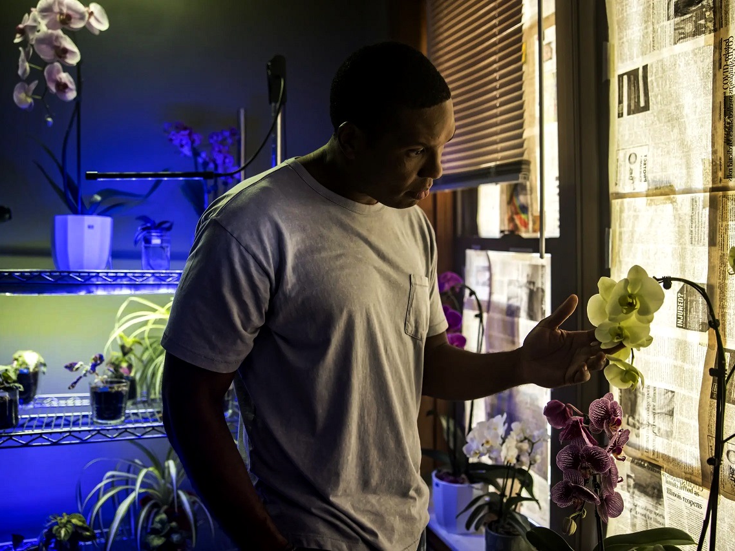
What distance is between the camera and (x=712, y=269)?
3.69 ft

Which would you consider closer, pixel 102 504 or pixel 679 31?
pixel 679 31

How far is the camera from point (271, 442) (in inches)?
38.9

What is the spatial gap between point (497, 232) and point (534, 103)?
420 mm

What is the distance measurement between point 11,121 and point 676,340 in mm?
2117

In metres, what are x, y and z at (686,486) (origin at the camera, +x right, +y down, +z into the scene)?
(0.61, 0.40, 1.19)

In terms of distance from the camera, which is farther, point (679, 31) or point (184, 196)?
point (184, 196)

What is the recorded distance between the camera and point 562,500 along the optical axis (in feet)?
3.10

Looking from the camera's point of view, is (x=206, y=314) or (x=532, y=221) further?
(x=532, y=221)

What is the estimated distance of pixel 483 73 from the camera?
193 centimetres

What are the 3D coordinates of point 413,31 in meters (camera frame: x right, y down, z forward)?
(0.17, -0.91, 2.33)

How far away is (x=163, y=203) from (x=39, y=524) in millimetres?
1194

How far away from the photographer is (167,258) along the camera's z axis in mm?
2078

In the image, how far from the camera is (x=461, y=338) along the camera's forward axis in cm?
177

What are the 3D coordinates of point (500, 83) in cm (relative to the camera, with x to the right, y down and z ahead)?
(39, -56, 184)

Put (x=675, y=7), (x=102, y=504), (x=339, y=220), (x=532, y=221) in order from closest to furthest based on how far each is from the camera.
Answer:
(x=339, y=220) → (x=675, y=7) → (x=532, y=221) → (x=102, y=504)

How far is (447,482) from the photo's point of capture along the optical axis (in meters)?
1.81

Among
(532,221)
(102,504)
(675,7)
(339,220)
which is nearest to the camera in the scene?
(339,220)

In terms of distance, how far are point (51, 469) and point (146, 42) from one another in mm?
1546

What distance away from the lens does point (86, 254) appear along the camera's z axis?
1.89 meters

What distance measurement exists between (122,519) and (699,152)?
1.96m

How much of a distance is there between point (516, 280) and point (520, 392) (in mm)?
337

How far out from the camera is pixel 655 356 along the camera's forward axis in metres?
1.27
